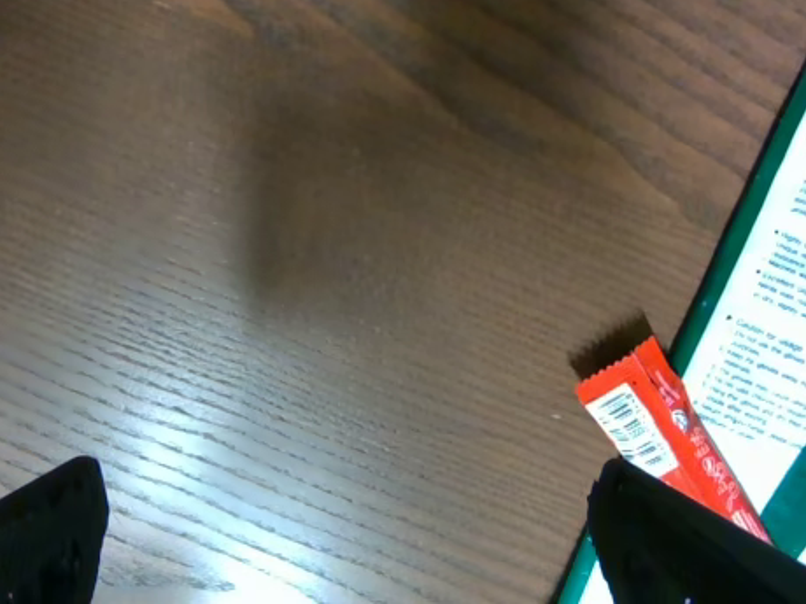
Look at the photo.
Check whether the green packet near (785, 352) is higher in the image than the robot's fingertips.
yes
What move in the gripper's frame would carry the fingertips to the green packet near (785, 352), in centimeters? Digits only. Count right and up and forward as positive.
(+15.3, -3.3, +9.5)
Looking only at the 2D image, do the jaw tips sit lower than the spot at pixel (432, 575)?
no
